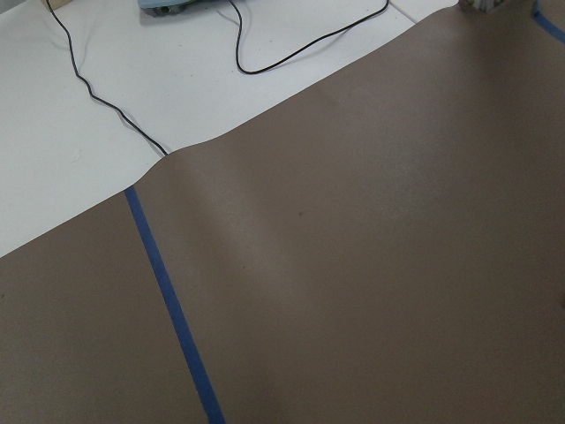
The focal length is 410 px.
[request] 7 inches: is the surface at 71,340 farther than that from the camera? Answer in JSON.
[reply] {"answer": true}
[request] 7 inches: is the surface at 448,26 farther than that from the camera? Answer in JSON.
[reply] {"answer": true}
[request] 30 inches: is the surface at 29,193 farther than that from the camera? Answer in JSON.
[reply] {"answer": false}
[request] 17 inches: is the surface at 83,410 farther than that from the camera? Answer in JSON.
[reply] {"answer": false}
[request] 8 inches: is the surface at 44,352 farther than that from the camera? Answer in JSON.
[reply] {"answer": true}
[request] 32 inches: is the surface at 88,265 farther than that from the camera? Answer in JSON.
[reply] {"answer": false}
